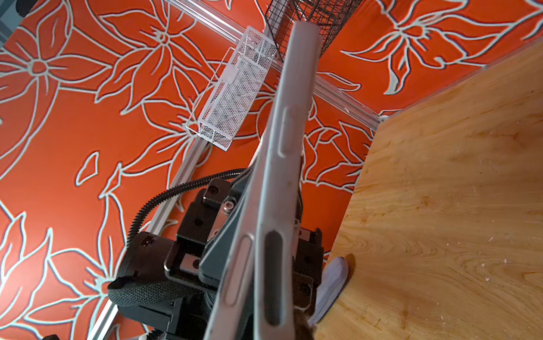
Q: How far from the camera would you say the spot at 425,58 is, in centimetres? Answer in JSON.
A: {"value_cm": 59.5}
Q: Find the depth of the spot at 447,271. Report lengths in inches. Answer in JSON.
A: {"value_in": 15.5}
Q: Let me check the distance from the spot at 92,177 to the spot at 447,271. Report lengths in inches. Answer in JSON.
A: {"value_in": 29.5}
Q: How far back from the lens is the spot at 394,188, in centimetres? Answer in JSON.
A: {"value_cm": 60.9}
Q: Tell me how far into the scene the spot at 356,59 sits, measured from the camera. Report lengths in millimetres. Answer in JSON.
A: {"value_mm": 700}
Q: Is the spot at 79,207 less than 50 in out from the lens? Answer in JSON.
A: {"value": true}
